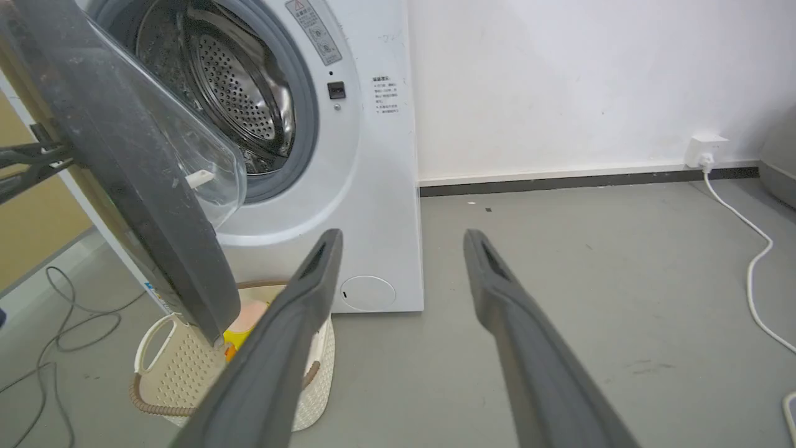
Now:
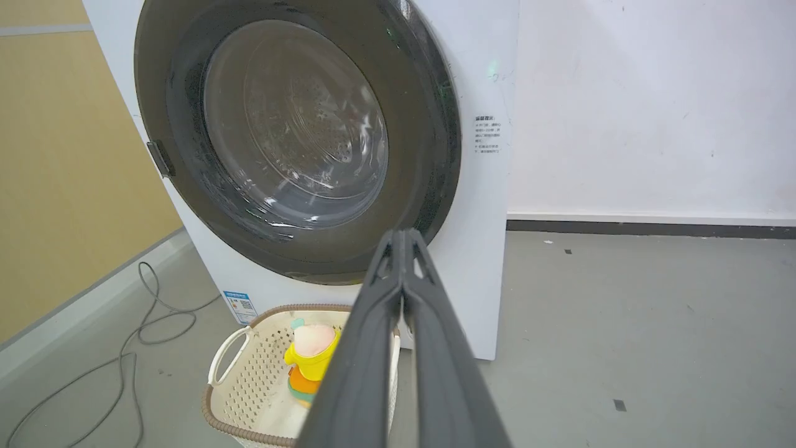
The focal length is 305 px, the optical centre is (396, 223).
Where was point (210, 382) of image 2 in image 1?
[137, 370]
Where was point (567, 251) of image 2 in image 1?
[487, 209]
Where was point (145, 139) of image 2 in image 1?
[29, 121]
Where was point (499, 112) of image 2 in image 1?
[393, 73]
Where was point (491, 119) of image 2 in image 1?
[387, 80]
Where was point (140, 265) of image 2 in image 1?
[49, 270]
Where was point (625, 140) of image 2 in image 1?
[529, 104]
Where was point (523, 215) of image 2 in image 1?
[449, 180]
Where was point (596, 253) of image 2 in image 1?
[513, 209]
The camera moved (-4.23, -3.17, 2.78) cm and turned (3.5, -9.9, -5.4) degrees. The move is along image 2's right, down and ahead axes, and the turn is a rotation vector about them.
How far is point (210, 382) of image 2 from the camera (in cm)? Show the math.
Same point in image 1: (137, 370)
Lens distortion: too large to triangulate
Estimated depth ≈ 47.6 cm
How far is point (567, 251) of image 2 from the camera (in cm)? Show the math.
Same point in image 1: (487, 209)
Lens distortion: small
Corrected for the turn = (487, 209) rotated by (-3.5, 9.9, 5.4) degrees = (548, 239)
Parallax in x = 548 - 567 = -19 px
Pixels from centre = 548 - 396 = 152 px
Depth = (focal length · move right - pixels from centre · move ahead) / parallax = (305 · (-4.23) - 152 · 2.78) / (-19) = (-1290.15 - 422.56) / (-19) = -1712.71 / (-19) = 90.1 cm
